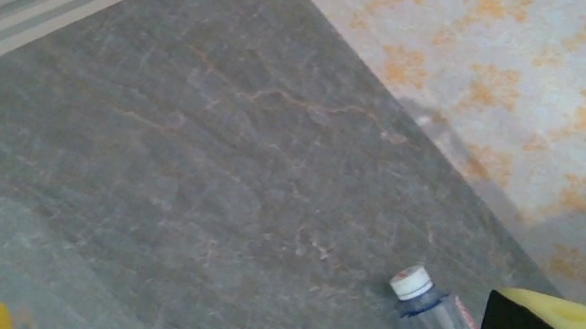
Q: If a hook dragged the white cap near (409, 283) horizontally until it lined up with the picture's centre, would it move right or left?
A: left
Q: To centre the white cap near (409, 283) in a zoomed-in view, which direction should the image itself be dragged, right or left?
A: left
